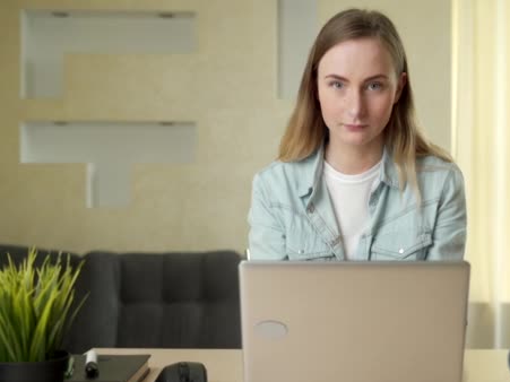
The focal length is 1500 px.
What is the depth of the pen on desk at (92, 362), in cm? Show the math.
Endpoints: (90, 349), (91, 378)
Actual size ≈ 4.4 cm
Size in pixels = sqrt((91 - 90)^2 + (378 - 349)^2) = 29 px
Distance from the camera = focal length * actual size / size in pixels = 1500 * 4.4 / 29 = 227.6 cm
